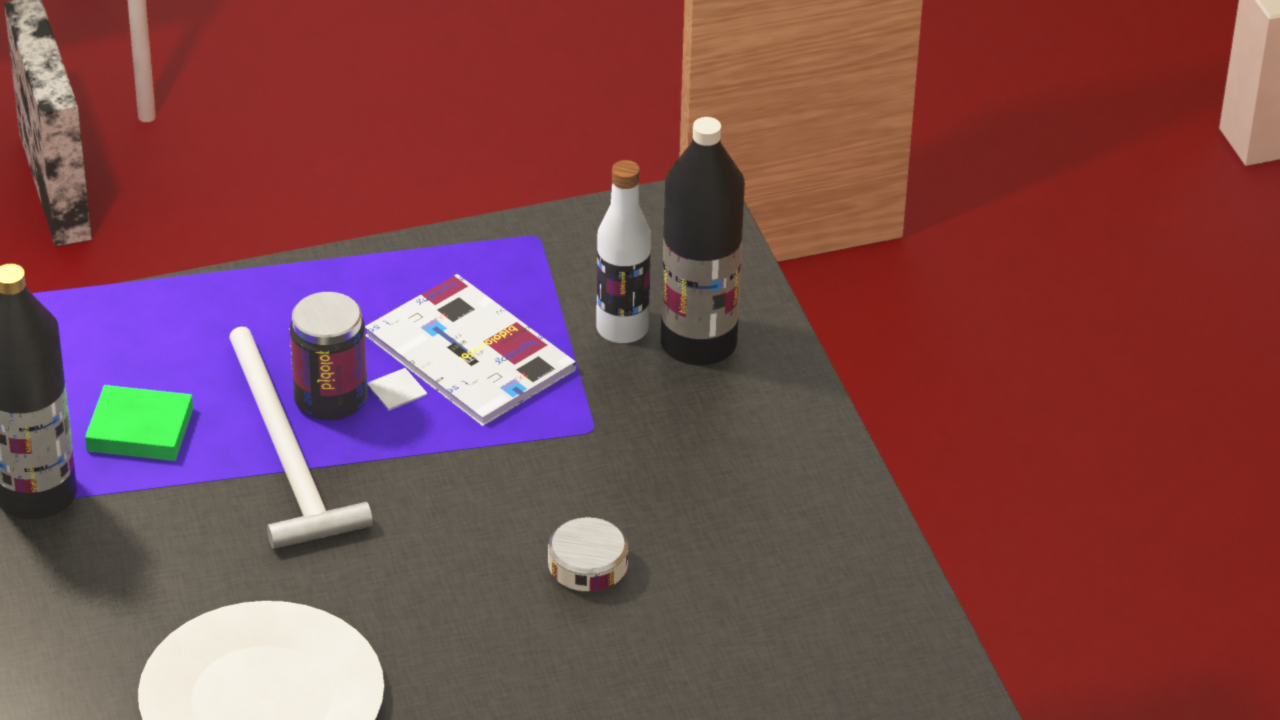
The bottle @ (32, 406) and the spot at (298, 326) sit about 32cm from each other.
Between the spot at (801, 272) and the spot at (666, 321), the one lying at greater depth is the spot at (801, 272).
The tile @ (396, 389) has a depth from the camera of 419cm.
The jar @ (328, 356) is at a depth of 408cm.
